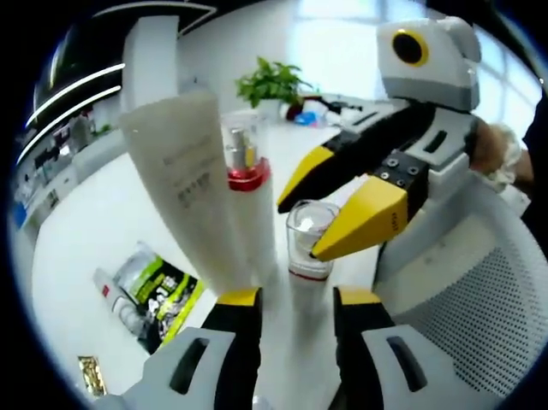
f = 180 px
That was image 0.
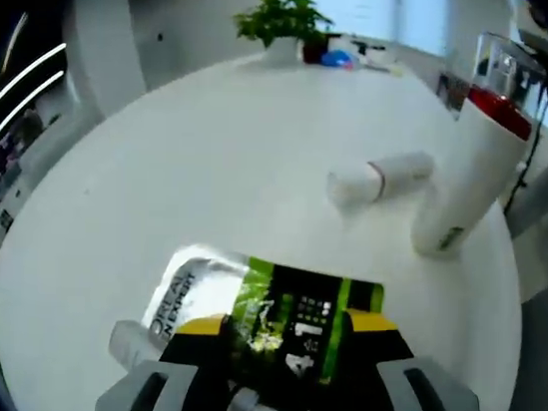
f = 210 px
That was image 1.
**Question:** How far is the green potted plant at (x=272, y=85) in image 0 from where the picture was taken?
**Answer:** 68.6 centimetres

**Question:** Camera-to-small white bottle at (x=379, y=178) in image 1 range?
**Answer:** 16.0 centimetres

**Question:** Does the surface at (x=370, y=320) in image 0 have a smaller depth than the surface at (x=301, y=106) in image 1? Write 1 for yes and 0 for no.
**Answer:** 1

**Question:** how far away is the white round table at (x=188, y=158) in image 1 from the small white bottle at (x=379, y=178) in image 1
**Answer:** 22.1 centimetres

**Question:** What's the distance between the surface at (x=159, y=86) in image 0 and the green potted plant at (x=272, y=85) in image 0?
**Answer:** 226.4 centimetres

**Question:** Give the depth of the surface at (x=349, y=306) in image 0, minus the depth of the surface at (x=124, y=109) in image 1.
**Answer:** -56.1 centimetres

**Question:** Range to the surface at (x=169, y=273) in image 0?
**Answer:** 18.3 centimetres

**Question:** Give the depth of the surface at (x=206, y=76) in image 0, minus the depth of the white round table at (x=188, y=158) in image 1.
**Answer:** 178.9 centimetres

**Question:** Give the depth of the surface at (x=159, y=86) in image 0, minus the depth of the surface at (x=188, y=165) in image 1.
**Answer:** 130.7 centimetres

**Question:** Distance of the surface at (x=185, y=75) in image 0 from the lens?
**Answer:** 206.6 centimetres

